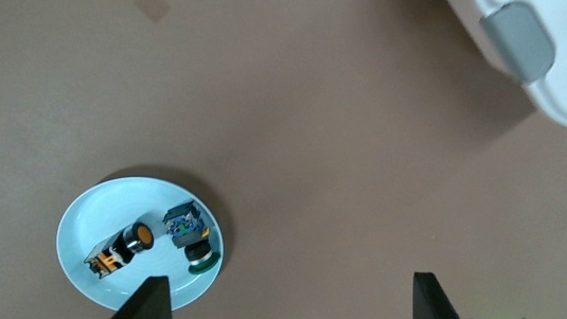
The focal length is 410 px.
How much left-right adjustment before the fingers are lined up with the light blue plate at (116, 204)?
a. left by 8.9 inches
b. right by 8.9 inches
a. left by 8.9 inches
fingertips to the light blue plate, forward component along the gripper's axis only?
a. 12.0 inches
b. 6.2 inches
a. 12.0 inches
